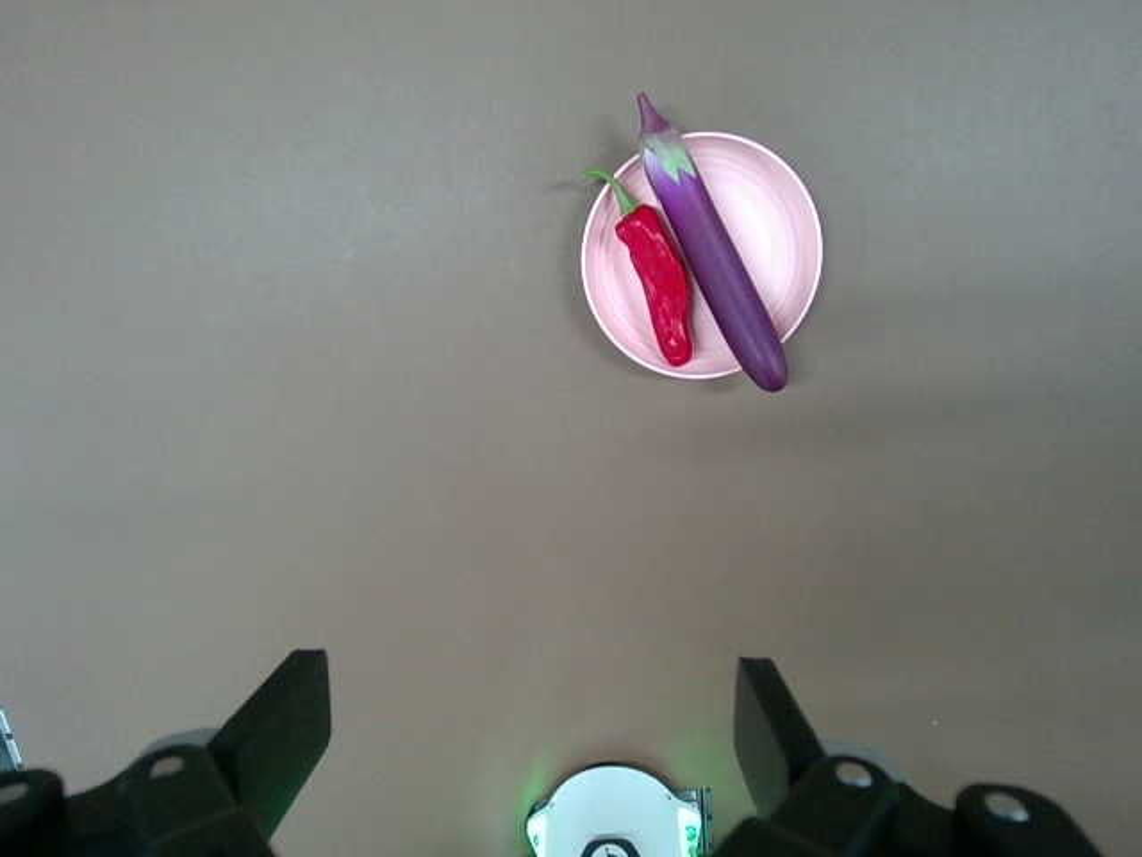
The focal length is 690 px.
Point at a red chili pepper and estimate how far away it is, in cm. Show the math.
Location: (655, 257)
Edges: (615, 177), (691, 348)
Span in pixels = √((691 - 615)² + (348 - 177)²) = 187 px
Actual span ≈ 15.2 cm
Depth = focal length · actual span / span in pixels = 690 · 15.2 / 187 = 56.1 cm
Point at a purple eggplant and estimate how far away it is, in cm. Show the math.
Location: (716, 263)
Edges: (639, 109), (777, 389)
Span in pixels = √((777 - 639)² + (389 - 109)²) = 312 px
Actual span ≈ 24.4 cm
Depth = focal length · actual span / span in pixels = 690 · 24.4 / 312 = 54.0 cm
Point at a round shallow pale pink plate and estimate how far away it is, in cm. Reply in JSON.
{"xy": [759, 195], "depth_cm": 57.4}
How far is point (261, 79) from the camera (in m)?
0.570
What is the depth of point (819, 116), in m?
0.564
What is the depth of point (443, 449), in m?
0.649
